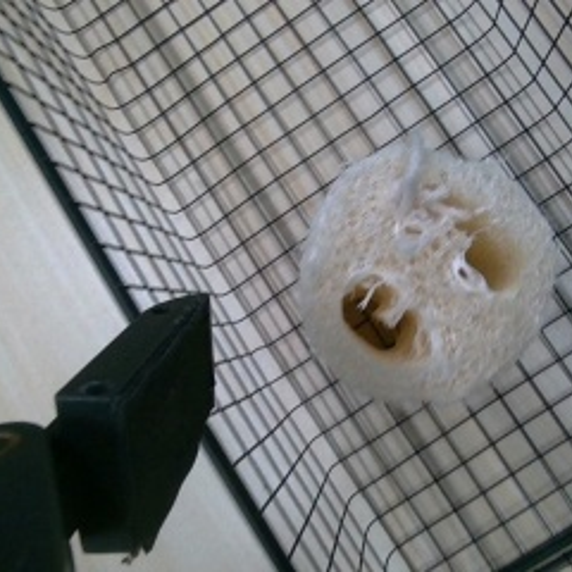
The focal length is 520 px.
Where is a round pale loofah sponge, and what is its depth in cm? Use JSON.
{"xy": [427, 263], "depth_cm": 11.9}
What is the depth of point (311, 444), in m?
0.20
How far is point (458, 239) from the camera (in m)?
0.12
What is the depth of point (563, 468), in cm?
19.1
